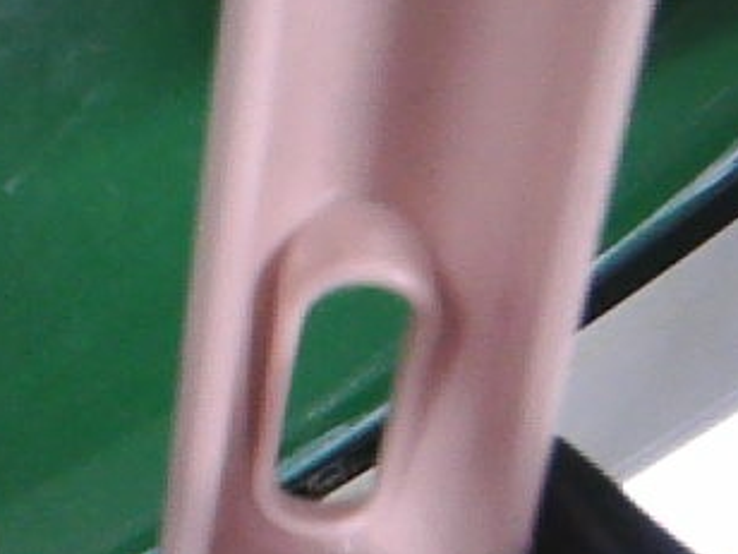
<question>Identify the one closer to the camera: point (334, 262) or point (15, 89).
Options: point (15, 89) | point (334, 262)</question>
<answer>point (334, 262)</answer>
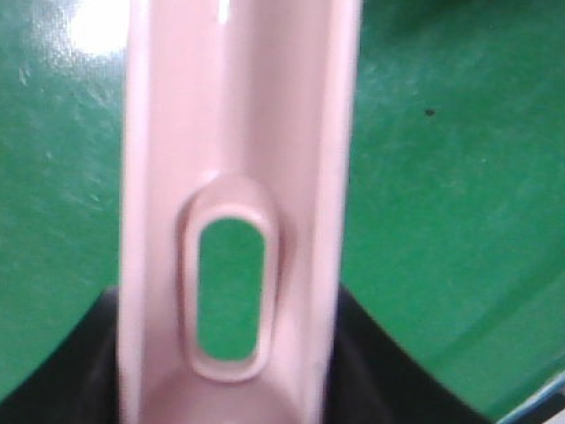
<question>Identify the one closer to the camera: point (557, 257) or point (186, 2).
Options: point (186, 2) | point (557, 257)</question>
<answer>point (186, 2)</answer>
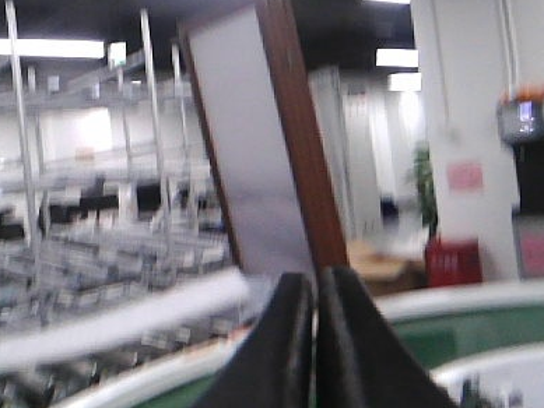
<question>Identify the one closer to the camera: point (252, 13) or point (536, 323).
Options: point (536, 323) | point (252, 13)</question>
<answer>point (536, 323)</answer>
